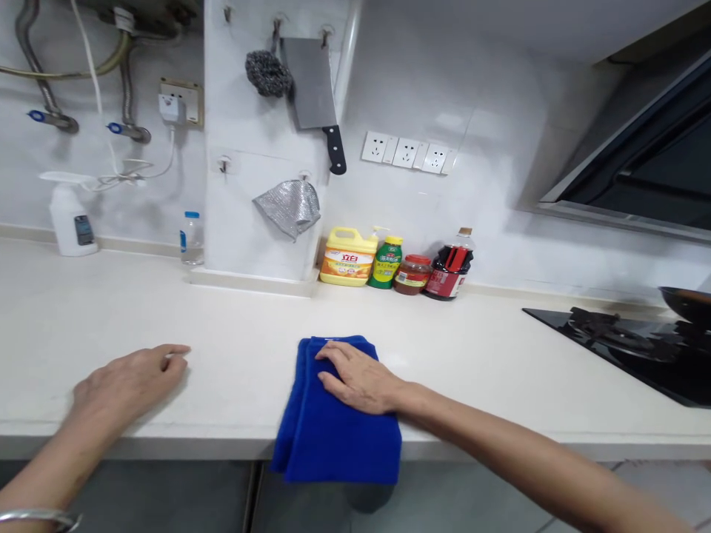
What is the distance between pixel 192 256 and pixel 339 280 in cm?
44.8

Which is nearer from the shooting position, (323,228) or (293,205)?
(293,205)

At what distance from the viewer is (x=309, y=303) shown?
1.911 feet

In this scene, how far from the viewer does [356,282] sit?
74.7 cm

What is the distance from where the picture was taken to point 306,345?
0.408m

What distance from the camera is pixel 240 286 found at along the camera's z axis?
0.602 m

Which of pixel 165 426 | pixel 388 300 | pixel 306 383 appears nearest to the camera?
pixel 165 426

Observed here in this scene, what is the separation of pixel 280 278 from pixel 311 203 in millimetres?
255

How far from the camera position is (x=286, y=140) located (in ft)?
1.583

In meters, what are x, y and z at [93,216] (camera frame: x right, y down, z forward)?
(-0.751, -0.189, 0.725)

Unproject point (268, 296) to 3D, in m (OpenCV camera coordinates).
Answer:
(-0.206, 0.093, 0.581)

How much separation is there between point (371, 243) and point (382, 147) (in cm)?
34.0

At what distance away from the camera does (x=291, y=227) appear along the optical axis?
0.493 meters

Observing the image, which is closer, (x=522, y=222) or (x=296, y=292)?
(x=296, y=292)

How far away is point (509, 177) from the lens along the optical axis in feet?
2.306

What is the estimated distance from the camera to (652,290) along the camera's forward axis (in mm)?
1009

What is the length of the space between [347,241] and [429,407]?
53.7 cm

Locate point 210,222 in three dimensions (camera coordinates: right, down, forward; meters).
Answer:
(-0.329, -0.133, 0.563)

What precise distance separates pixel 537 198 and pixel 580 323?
1.732 ft

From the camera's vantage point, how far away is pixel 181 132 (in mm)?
639

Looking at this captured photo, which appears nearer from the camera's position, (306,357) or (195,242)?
(306,357)

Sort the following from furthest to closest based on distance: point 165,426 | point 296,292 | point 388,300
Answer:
point 388,300, point 296,292, point 165,426

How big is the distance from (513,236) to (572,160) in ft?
1.053
